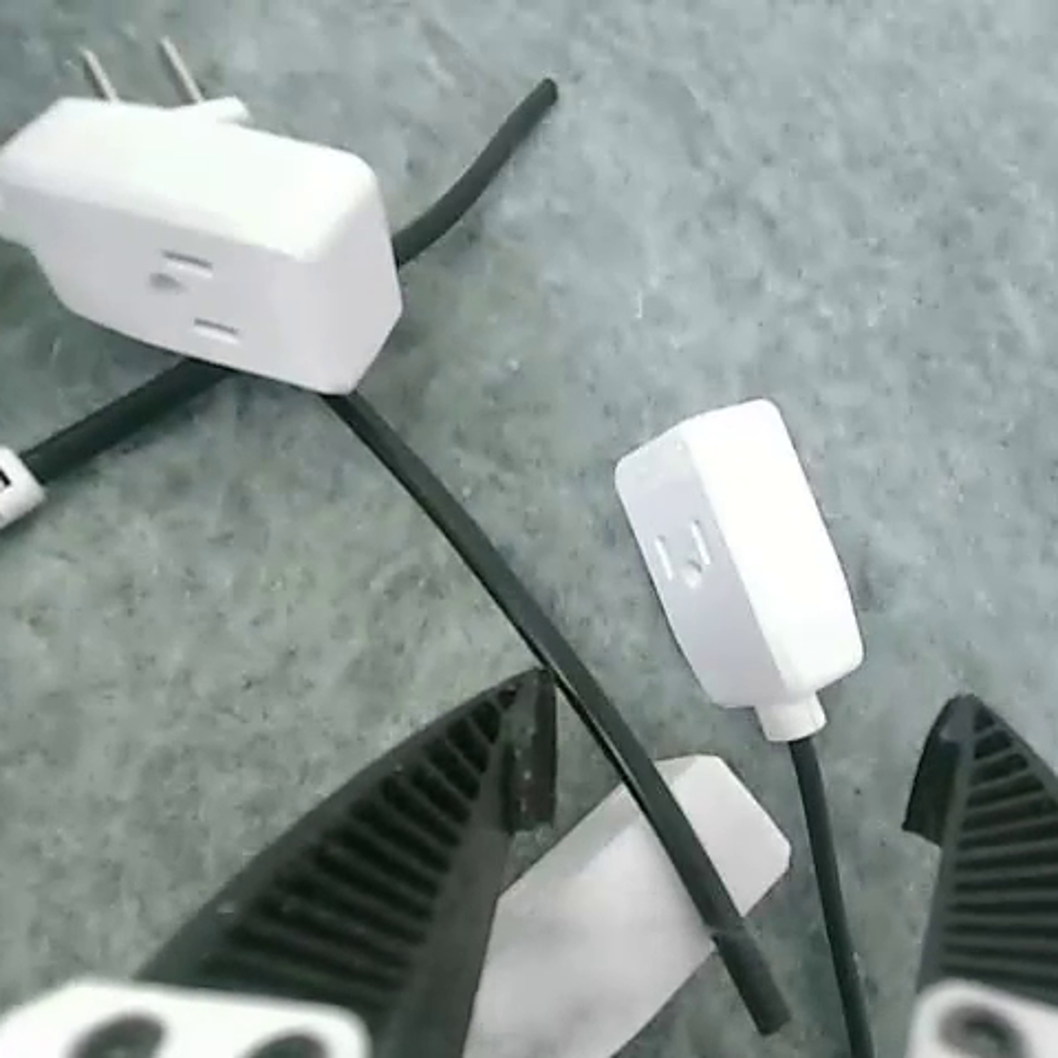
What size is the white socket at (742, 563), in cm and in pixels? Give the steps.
Real size ≈ 5.8 cm
Endpoints: (685, 420), (811, 735)
Apparent size = √((811 - 685)² + (735 - 420)²) = 339 px
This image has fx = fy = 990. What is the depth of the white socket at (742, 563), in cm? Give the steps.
Distance = focal length · real size / apparent size = 990 · 5.8 / 339 = 16.9 cm
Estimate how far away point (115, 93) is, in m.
0.165
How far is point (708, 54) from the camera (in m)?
0.224
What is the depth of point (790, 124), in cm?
22.9
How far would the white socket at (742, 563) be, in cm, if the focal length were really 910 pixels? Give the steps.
Distance = focal length · real size / apparent size = 910 · 5.8 / 339 = 15.6 cm
